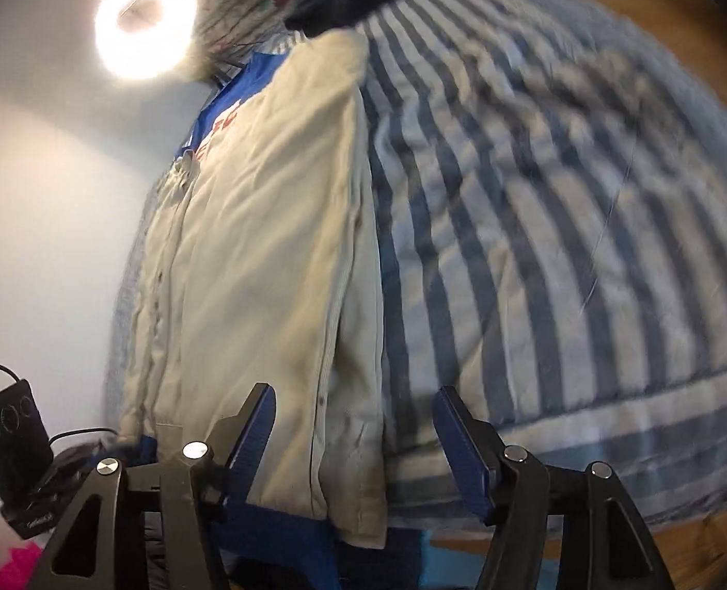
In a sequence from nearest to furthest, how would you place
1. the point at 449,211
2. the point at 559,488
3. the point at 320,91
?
the point at 559,488 < the point at 449,211 < the point at 320,91

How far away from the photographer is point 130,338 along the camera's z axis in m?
0.386

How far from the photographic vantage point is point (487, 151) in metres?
0.161

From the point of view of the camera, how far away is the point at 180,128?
0.921m

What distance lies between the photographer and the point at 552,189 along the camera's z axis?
133mm

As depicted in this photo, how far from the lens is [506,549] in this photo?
0.141ft

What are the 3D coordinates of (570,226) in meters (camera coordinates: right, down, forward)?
(0.096, -0.032, 0.122)

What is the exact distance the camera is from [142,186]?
768mm

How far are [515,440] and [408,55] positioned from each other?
11.86 inches

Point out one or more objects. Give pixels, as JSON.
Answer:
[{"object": "ring light", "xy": [146, 25]}]

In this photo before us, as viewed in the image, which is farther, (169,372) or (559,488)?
(169,372)

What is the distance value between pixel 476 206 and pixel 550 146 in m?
0.057

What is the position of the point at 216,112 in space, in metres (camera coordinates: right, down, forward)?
(-0.293, -0.373, 0.518)

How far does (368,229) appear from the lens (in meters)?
0.172

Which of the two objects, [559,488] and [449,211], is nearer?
[559,488]

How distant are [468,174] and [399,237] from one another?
0.178 feet

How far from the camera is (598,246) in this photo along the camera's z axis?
0.365 ft

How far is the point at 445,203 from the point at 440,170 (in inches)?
0.99
